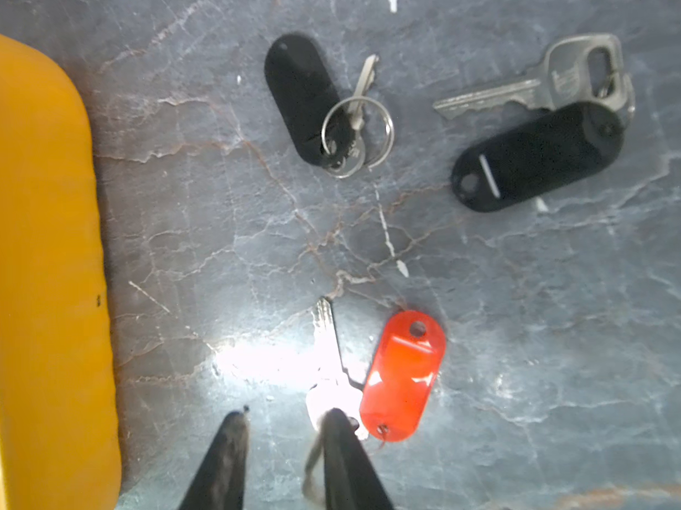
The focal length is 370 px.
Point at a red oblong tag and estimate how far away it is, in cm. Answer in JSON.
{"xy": [408, 358], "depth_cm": 13.7}
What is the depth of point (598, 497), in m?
0.13
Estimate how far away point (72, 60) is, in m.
0.17
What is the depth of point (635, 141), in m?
0.11
